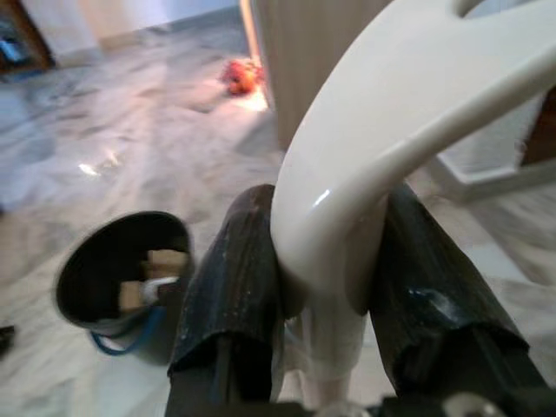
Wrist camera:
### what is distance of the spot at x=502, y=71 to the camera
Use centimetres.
6.4 cm

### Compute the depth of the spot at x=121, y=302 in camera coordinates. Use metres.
0.789 m

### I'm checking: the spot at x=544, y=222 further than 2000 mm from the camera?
No

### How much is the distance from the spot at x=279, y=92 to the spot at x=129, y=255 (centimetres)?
70.1 cm

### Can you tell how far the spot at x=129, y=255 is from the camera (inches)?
33.8 in

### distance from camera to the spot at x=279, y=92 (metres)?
1.187 m

